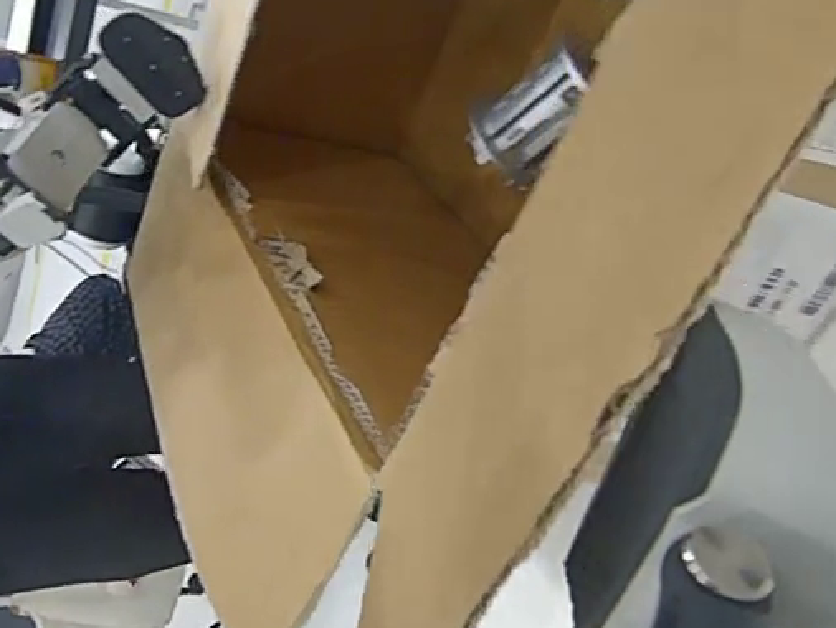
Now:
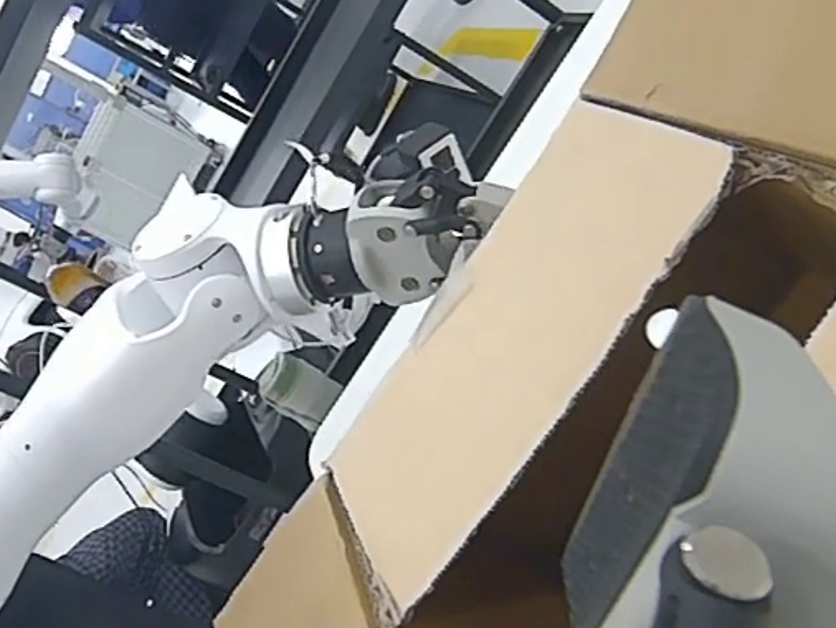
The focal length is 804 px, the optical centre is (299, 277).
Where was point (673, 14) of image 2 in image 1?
out of view
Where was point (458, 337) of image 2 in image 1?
out of view
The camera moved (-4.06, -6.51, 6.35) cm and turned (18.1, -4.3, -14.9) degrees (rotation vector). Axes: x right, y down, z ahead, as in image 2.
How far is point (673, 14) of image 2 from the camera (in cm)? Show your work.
Same point in image 1: out of view, so can't triangulate
Estimated depth ≈ 32.4 cm
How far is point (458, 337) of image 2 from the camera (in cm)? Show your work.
Same point in image 1: out of view, so can't triangulate
Estimated depth ≈ 37.3 cm
